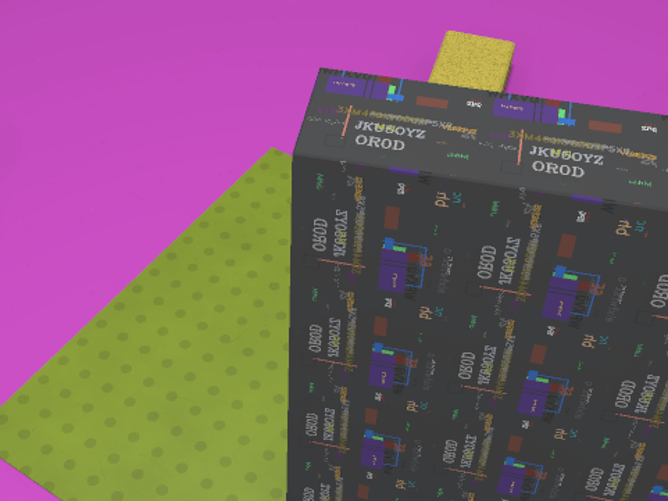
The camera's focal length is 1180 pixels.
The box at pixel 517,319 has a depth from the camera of 0.479 metres.
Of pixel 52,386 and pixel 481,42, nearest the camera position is pixel 52,386.
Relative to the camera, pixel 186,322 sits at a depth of 0.774 metres.
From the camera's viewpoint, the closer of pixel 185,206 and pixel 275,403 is pixel 275,403.
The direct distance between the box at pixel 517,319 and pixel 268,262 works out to 0.354 metres.
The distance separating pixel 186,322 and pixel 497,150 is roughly 0.378 metres.
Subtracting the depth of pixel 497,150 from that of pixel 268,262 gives 0.372 metres.
